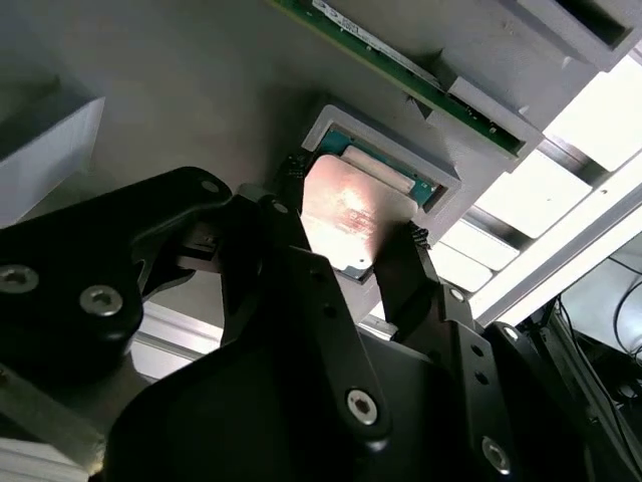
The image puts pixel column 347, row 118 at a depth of 5.1in.
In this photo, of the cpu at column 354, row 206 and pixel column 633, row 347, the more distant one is pixel column 633, row 347.
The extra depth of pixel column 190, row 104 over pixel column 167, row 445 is 3.4in.
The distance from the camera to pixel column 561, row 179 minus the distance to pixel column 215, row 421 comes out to 4.1in.
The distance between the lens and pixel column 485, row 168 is 6.0in.
